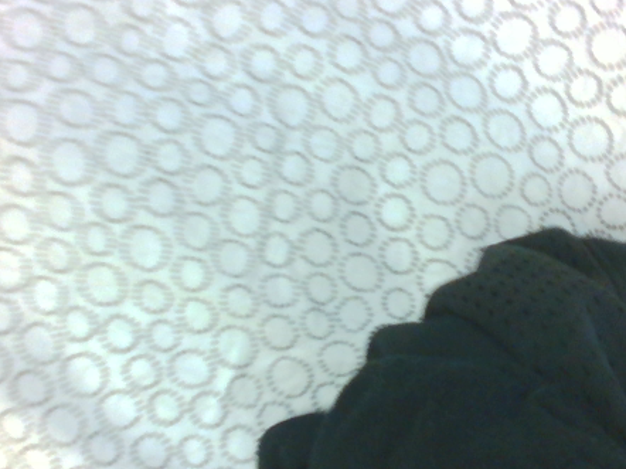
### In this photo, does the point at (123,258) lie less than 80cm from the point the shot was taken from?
Yes

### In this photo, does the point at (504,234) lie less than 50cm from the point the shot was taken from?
Yes

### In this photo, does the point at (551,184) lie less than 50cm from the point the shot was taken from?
Yes

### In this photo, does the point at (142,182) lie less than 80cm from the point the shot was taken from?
Yes

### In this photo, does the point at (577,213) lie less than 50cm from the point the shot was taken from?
Yes

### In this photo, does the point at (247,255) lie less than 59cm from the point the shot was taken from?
Yes

